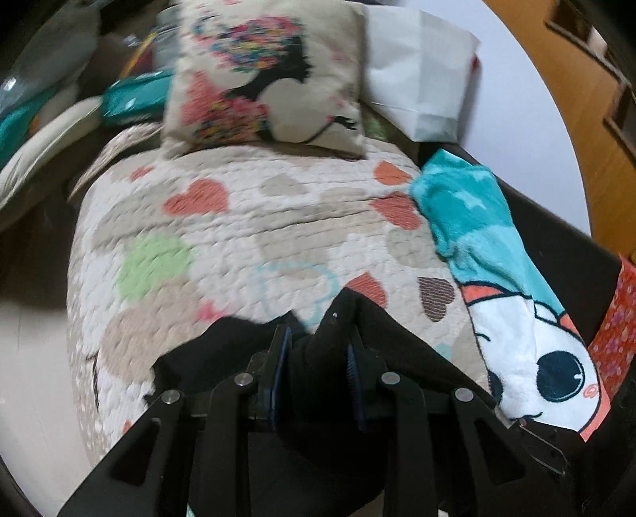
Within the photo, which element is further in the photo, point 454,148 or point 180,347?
point 454,148

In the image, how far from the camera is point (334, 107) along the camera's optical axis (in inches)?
14.08

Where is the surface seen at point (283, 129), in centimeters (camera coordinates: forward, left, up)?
(35.2, 5.5, 22.5)

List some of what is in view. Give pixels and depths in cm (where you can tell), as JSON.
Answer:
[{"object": "black pants", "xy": [381, 350]}, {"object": "white paper bag", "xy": [421, 68]}, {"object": "printed cushion", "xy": [270, 76], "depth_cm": 28.7}]

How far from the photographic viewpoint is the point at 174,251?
0.248 meters

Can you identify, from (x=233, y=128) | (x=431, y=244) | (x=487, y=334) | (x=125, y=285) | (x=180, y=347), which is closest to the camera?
(x=180, y=347)

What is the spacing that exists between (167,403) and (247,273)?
21.2 centimetres

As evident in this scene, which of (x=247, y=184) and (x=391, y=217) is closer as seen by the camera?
(x=247, y=184)

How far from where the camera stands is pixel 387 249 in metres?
0.351

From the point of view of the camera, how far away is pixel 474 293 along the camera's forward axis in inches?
12.43

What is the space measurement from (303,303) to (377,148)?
40.7 cm

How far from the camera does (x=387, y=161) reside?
0.480 metres

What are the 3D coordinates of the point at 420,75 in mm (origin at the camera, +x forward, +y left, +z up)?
(363, -218, 405)

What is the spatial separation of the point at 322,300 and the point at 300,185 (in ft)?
0.615

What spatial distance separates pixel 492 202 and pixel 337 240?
0.935 feet

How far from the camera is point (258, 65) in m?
0.272

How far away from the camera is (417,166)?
557mm

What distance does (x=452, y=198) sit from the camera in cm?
33.7
